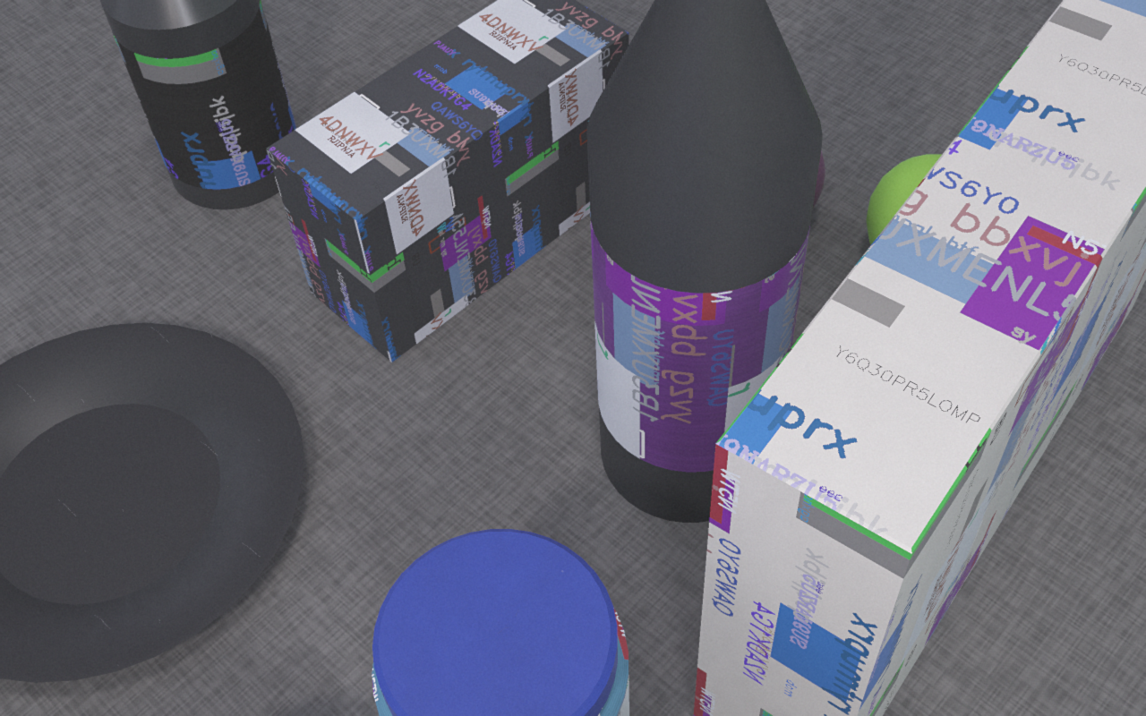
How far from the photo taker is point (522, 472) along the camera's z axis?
57.2cm

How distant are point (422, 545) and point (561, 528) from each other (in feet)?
0.19

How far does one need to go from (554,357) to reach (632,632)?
141 millimetres

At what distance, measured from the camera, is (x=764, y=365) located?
0.48m

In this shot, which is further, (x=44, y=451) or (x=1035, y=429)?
(x=44, y=451)

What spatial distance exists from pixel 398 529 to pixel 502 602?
7.30 inches

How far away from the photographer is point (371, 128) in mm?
565

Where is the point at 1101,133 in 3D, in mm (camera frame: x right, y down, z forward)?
(164, -70, 411)

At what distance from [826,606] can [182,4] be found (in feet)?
1.28

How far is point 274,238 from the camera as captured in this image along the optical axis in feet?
2.17

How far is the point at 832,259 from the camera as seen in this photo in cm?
63.7

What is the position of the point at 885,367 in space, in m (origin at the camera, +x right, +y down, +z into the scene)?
(0.085, 0.003, 0.360)

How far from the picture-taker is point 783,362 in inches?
14.28

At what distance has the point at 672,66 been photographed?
15.17 inches

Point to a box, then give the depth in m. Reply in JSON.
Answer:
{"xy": [448, 167], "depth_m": 0.557}

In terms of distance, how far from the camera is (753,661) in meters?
0.43

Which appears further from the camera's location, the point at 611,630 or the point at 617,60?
the point at 617,60
